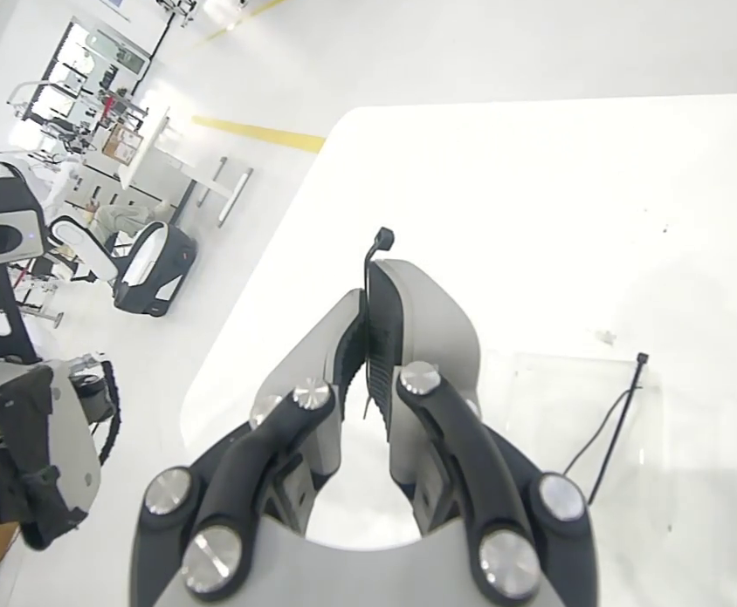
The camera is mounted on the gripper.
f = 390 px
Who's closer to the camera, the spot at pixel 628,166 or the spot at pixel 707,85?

the spot at pixel 628,166

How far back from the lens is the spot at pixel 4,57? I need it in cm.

~508.1 centimeters

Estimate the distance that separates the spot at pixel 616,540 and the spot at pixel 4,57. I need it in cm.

~786.7 centimeters

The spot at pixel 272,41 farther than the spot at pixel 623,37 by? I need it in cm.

~239.3 centimeters

